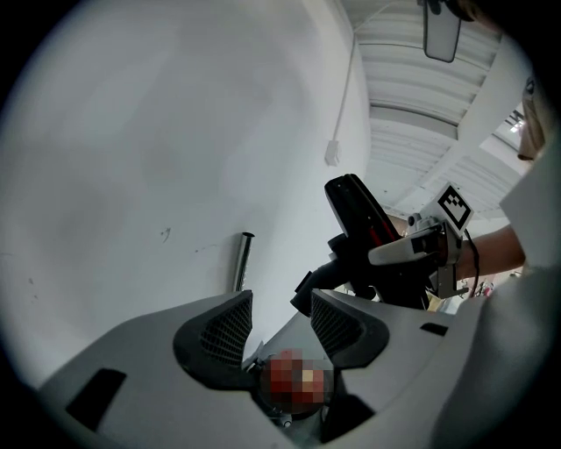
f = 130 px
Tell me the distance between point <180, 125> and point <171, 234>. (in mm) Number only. 161
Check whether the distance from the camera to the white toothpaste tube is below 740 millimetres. Not in view
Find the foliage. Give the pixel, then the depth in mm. Not visible
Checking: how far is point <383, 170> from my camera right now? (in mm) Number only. 2603
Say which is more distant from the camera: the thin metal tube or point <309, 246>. point <309, 246>
